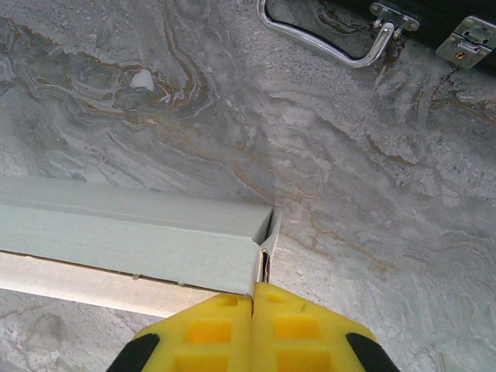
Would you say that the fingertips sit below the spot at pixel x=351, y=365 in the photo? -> No
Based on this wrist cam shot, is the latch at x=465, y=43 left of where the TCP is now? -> No
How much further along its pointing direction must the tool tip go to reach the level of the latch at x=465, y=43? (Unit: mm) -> 143mm
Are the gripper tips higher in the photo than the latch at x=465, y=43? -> No
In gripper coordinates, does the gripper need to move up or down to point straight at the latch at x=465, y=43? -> Up
